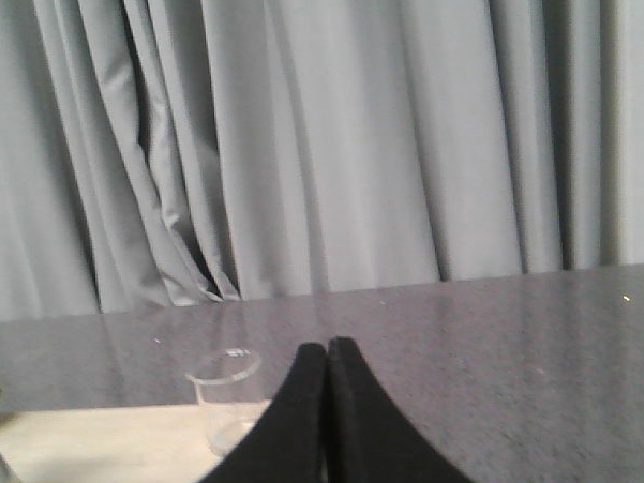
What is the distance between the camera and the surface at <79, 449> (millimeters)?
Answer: About 416 millimeters.
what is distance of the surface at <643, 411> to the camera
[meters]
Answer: About 0.38 meters.
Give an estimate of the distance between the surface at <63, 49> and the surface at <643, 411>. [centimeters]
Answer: About 79 centimeters.
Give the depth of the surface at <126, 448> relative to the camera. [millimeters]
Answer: About 406 millimeters.
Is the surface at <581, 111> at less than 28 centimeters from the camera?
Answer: No.
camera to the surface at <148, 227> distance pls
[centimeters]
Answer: About 78 centimeters.
